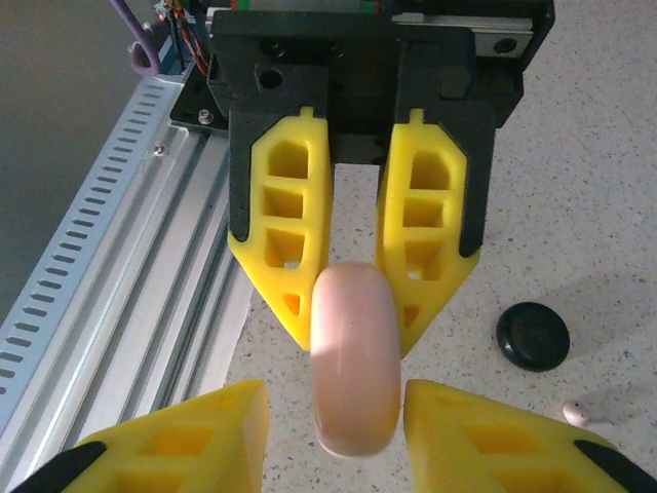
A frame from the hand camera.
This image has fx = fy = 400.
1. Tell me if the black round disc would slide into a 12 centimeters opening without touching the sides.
Yep
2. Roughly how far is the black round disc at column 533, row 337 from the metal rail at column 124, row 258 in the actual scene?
A straight line from the black round disc to the metal rail would be 31.0 centimeters long.
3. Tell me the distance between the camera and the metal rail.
The camera sees the metal rail at a depth of 31.6 centimeters.
